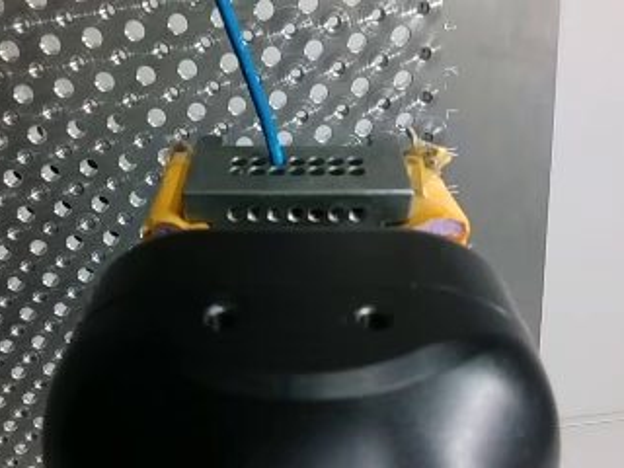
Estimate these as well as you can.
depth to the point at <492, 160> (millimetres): 306
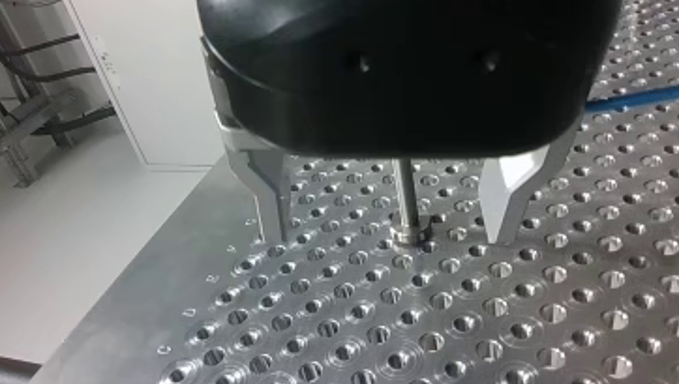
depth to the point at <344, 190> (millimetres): 295
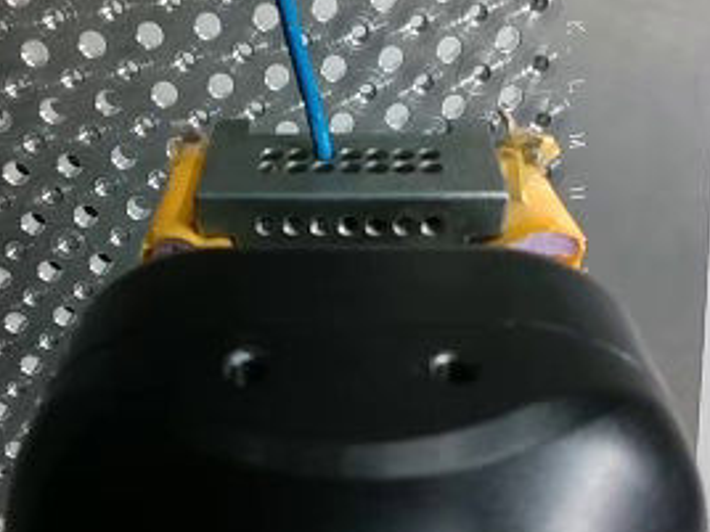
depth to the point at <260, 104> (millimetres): 281
